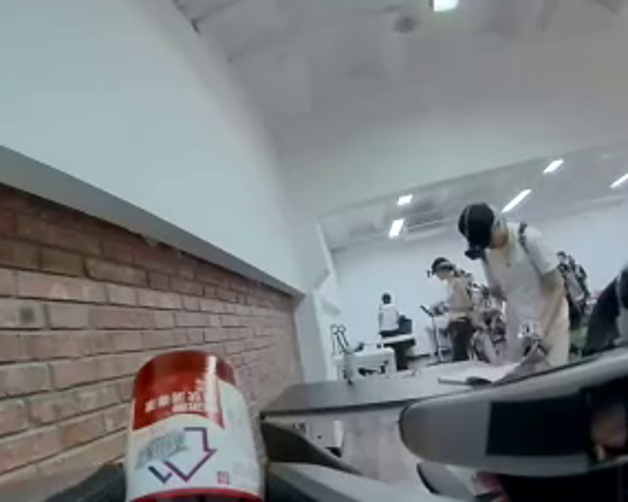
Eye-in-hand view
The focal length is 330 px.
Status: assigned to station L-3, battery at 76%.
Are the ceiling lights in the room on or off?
On
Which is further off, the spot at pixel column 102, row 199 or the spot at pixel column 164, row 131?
spot at pixel column 164, row 131
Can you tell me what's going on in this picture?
A red and white container is close to the camera beside a brick wall, while people wearing headgear work in a bright room behind it.
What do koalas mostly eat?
Koalas mostly eat eucalyptus leaves.
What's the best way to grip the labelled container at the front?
Hold its sides gently without squeezing.
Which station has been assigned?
The assigned station is L-3.
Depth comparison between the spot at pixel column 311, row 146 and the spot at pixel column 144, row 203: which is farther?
spot at pixel column 311, row 146
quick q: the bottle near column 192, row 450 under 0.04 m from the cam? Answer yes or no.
No
